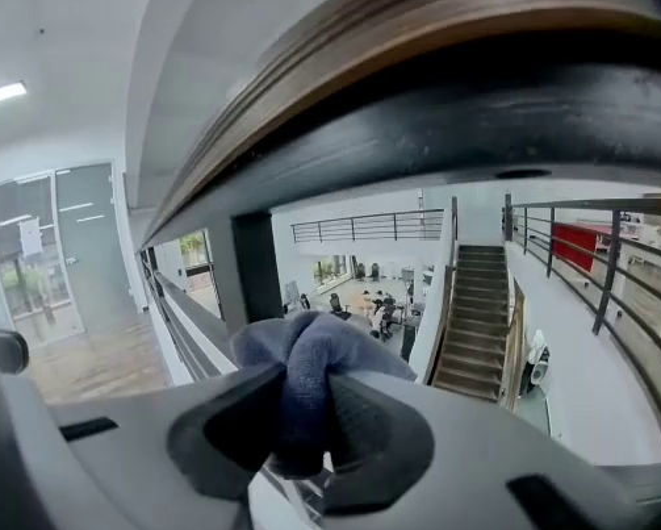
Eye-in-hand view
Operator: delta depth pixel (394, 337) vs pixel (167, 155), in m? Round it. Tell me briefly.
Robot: Something like 2.2 m.
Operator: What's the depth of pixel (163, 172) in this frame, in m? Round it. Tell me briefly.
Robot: About 4.7 m from the camera.
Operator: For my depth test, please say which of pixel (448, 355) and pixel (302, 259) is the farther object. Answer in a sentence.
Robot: I'd go with pixel (302, 259).
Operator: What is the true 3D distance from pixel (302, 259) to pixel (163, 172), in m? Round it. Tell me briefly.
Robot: Looks like 7.0 m.
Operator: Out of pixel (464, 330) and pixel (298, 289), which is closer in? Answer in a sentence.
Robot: I'd say pixel (464, 330).
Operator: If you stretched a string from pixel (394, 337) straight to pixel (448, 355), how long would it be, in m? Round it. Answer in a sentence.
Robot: That's roughly 2.6 m.
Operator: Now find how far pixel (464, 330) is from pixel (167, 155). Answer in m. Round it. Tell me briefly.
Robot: Approximately 8.4 m.
